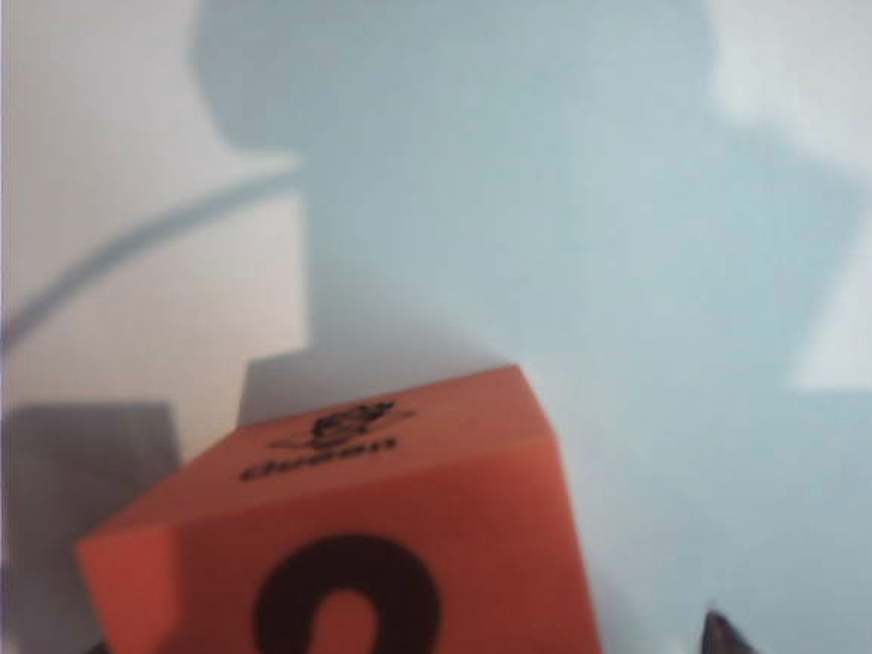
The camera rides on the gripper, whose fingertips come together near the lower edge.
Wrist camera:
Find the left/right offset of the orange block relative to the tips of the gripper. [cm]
That's 0.4 centimeters left.
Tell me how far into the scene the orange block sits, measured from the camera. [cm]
7.1 centimeters from the camera.
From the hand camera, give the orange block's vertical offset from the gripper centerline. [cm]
2.7 centimeters up relative to the gripper axis.
